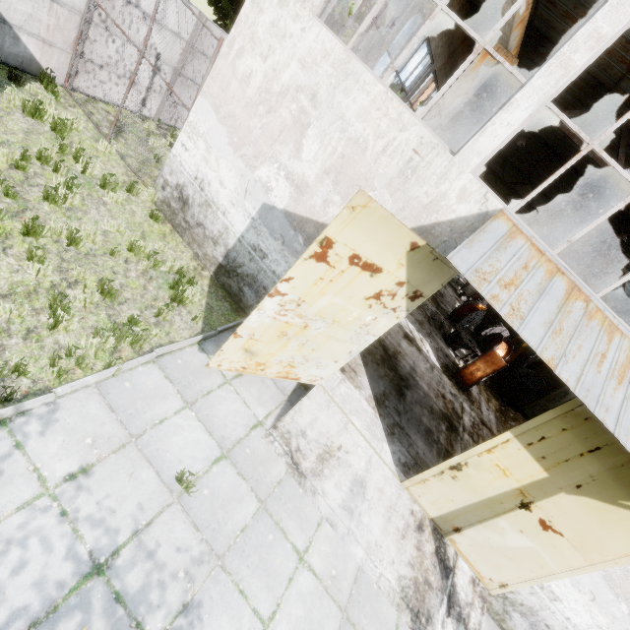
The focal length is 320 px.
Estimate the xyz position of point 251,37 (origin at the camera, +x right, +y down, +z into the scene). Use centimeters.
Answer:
(-124, -543, 618)

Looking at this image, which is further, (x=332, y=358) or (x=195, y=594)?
(x=332, y=358)

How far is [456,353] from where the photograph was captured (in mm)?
16812

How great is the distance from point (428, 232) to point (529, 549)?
6.37 metres

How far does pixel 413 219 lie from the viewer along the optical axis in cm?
565

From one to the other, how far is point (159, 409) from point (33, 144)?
21.6 feet

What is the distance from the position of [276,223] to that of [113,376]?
4205 mm

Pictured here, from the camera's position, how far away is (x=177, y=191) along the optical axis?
7.81 metres

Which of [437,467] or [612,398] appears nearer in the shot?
[612,398]

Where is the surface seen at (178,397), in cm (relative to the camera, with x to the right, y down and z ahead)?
(-227, 137, 525)

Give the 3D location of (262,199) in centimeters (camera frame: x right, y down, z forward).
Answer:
(-115, -252, 686)

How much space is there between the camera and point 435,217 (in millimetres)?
5496

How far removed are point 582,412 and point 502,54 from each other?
861cm

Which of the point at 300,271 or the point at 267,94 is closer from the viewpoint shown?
the point at 300,271

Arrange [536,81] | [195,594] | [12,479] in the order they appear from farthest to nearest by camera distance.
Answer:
[536,81] > [195,594] > [12,479]

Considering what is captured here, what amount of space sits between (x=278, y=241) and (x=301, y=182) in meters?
1.32

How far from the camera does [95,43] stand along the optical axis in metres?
8.71

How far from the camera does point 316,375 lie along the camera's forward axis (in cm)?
686

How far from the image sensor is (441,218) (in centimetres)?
546

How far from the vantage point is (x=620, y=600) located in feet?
18.4

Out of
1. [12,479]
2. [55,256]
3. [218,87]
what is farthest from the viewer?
[218,87]

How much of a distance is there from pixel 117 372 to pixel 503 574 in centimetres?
826

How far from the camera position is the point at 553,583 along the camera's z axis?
6.03 metres
